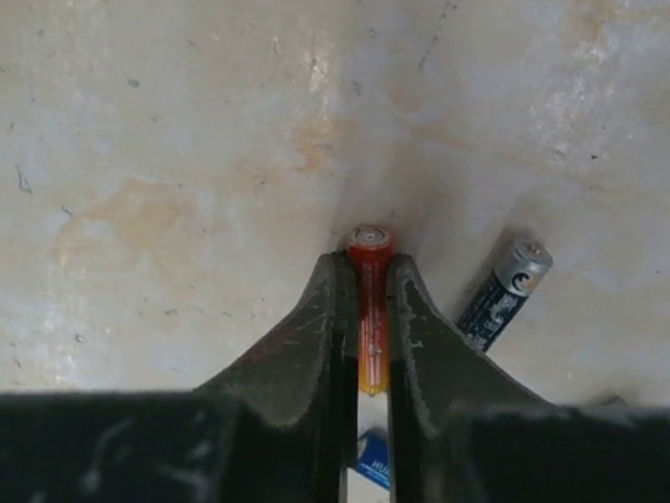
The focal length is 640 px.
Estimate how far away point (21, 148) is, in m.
0.146
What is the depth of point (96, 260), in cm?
15.8
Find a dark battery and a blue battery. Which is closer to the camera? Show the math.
Dark battery: at (521, 266), depth ≈ 14.0 cm
Blue battery: at (374, 447), depth ≈ 17.2 cm
Depths: 14.0 < 17.2
Answer: dark battery
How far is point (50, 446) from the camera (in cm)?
3.2
